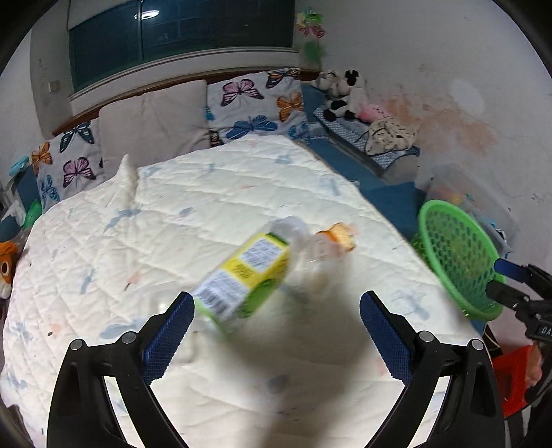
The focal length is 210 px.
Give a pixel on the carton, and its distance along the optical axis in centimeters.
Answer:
(242, 275), 18.1 centimeters

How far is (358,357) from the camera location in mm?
177

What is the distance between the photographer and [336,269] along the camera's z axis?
249 millimetres

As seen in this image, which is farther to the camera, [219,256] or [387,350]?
[219,256]

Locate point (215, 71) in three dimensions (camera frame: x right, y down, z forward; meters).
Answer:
(-0.483, -1.313, 1.294)

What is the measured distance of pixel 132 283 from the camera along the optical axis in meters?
0.221

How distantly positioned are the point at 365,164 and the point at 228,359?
112.6 centimetres

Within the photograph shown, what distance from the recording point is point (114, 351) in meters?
0.054

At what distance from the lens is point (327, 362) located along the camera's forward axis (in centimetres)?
17.6

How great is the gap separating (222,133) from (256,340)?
3.304ft

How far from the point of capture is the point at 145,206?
317 mm

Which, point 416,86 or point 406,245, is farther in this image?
point 416,86

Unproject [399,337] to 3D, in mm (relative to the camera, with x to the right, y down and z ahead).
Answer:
(50, 42, 67)

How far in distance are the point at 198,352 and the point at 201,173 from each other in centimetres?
32.3

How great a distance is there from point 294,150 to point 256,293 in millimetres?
368

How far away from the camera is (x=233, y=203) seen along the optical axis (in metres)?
0.325

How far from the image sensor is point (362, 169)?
40.33 inches

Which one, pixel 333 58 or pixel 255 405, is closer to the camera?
pixel 255 405
